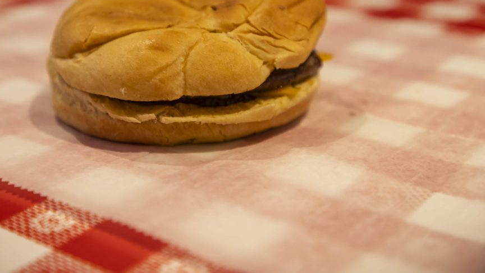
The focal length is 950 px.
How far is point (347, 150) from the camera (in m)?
0.352
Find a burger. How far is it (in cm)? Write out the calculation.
Location: (187, 53)
Endpoints: (50, 76), (321, 28)
Size in pixels = sqrt((321 - 50)^2 + (76 - 28)^2) = 275 px
True size ≈ 10.3 cm
Depth = focal length * true size / size in pixels = 950 * 10.3 / 275 = 35.6 cm
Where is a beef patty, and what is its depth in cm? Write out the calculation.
Location: (266, 86)
Endpoints: (136, 103), (320, 66)
Size in pixels = sqrt((320 - 136)^2 + (103 - 66)^2) = 188 px
True size ≈ 7.0 cm
Depth = focal length * true size / size in pixels = 950 * 7.0 / 188 = 35.4 cm
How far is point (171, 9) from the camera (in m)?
0.364
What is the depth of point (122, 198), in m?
0.322
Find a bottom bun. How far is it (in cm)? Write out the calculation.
Location: (162, 130)
Endpoints: (56, 114), (301, 114)
Size in pixels = 301 - 56 = 245 px
True size ≈ 9.1 cm
Depth = focal length * true size / size in pixels = 950 * 9.1 / 245 = 35.3 cm
